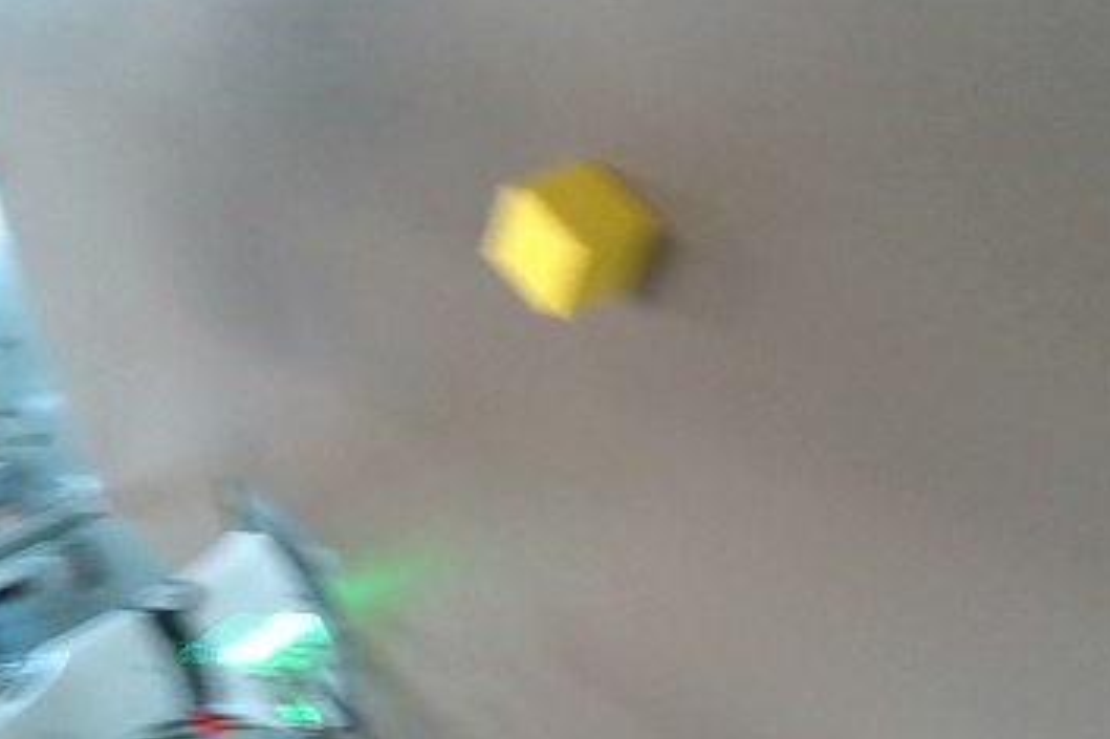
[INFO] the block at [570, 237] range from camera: 0.557 m
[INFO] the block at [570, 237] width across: 0.074 m
